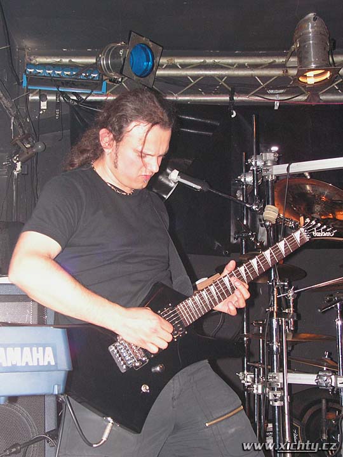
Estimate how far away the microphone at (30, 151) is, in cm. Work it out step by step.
Edge pixels: (12, 161), (44, 143)
True span across the line of sight ≈ 18.1 cm
Span in pixels = √((44 − 12)² + (161 − 143)²) = 37 px
Focal length ≈ 730 px
Depth = focal length × true span ÷ span in pixels = 730 × 18.1 ÷ 37 = 357.1 cm
